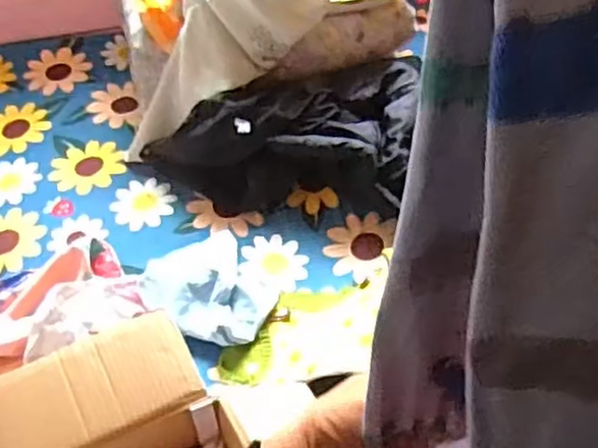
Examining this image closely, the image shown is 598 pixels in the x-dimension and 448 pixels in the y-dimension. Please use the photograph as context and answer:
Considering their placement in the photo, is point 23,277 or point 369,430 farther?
point 23,277

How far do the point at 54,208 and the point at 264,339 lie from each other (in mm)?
553

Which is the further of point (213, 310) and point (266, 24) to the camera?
point (266, 24)

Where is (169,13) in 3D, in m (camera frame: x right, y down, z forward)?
(-0.250, -0.407, 1.396)

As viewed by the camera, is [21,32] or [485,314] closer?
[485,314]

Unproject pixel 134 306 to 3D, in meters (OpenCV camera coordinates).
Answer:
(-0.274, 0.139, 1.206)

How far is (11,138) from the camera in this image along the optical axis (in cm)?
159.8

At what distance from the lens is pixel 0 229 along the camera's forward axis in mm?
1424

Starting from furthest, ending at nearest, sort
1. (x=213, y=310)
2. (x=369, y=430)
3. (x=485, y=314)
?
(x=213, y=310) → (x=369, y=430) → (x=485, y=314)

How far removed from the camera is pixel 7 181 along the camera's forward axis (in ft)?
4.983

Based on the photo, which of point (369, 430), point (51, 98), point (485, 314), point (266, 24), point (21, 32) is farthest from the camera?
point (21, 32)

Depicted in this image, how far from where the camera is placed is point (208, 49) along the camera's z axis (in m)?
1.379

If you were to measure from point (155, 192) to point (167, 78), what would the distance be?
0.744 feet

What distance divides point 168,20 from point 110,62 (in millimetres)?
425

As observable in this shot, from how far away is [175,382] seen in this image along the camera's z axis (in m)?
0.923

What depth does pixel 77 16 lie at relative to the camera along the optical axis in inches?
84.40

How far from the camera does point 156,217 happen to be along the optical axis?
140.9cm

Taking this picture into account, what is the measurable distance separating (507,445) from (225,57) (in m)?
1.192

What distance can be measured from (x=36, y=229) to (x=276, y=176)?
48.5 centimetres

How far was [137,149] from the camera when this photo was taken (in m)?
1.510

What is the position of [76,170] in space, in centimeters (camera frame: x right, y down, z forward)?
(-46.8, -11.3, 152.1)

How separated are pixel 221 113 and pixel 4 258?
496 millimetres

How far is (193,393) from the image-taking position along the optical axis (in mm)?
920
